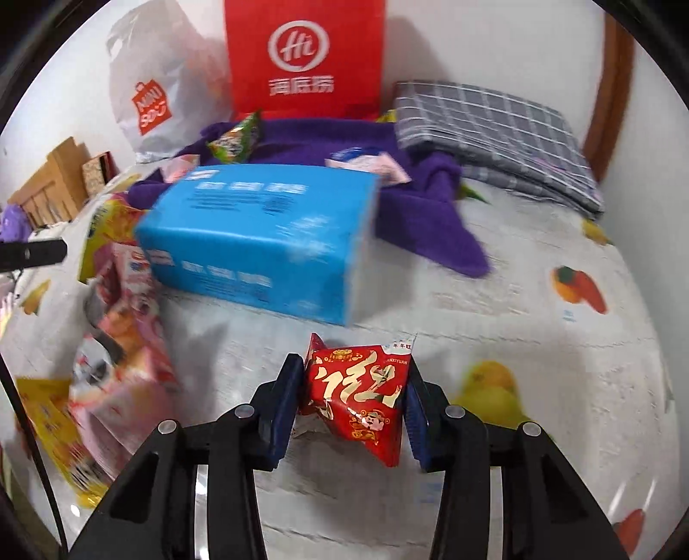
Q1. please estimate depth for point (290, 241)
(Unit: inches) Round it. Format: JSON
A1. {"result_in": 5}

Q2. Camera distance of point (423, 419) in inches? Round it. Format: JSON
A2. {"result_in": 3}

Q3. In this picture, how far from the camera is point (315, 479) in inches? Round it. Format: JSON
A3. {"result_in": 4}

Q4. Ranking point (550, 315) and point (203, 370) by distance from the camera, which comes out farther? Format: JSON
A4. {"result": "point (550, 315)"}

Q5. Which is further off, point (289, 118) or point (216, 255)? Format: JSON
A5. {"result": "point (289, 118)"}

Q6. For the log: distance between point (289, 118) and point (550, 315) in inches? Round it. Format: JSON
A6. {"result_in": 16}

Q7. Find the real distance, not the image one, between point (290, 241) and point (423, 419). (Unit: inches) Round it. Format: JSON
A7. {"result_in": 4}

